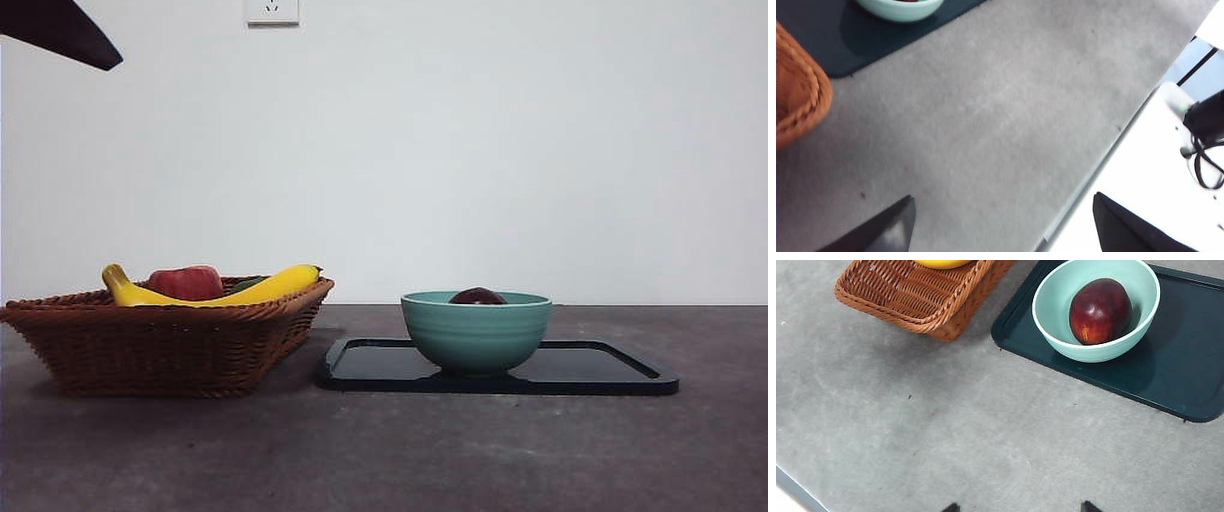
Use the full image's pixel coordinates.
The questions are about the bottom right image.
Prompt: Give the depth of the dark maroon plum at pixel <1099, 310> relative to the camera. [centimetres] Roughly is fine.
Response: About 35 centimetres

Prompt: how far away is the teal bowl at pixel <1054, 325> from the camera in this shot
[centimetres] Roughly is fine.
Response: About 39 centimetres

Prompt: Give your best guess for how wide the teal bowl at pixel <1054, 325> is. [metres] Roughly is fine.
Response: About 0.12 metres

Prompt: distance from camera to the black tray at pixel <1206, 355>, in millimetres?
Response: About 356 millimetres

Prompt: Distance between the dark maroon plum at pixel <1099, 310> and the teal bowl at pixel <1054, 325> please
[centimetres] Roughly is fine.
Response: About 6 centimetres

